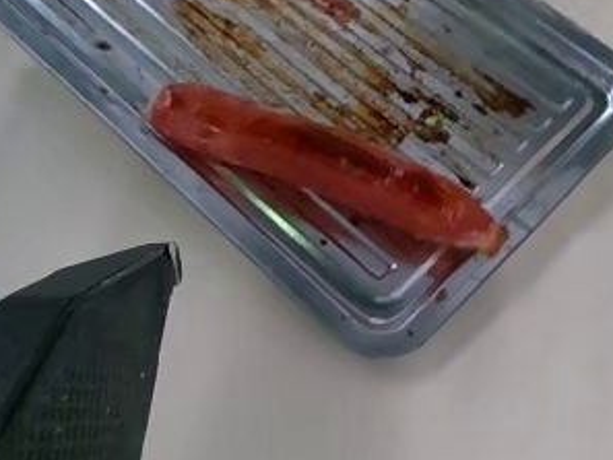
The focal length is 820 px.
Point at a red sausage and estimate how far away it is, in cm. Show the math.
Pixel: (362, 178)
Endpoints: (154, 101), (505, 230)
Span in pixels = √((505 − 154)² + (230 − 101)²) = 374 px
Real span ≈ 12.5 cm
Distance from the camera = focal length × real span ÷ span in pixels = 820 × 12.5 ÷ 374 = 27.4 cm
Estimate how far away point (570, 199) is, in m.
0.277
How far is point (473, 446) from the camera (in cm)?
22.8
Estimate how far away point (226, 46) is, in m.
0.309
